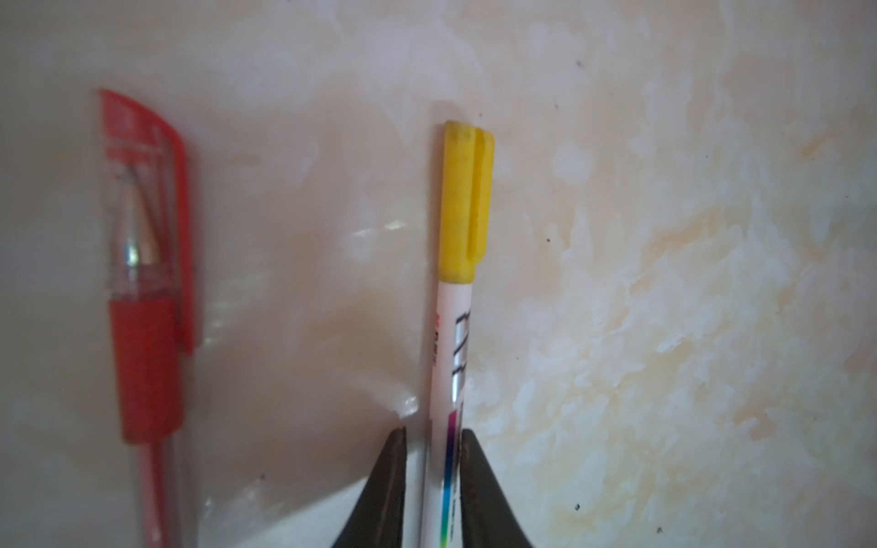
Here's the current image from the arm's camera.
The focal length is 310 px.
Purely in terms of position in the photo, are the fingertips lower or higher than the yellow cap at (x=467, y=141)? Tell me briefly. The fingertips are lower in the photo.
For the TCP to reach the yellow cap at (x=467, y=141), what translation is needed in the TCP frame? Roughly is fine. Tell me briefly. It needs 0 inches right, 3 inches up and 1 inch forward.
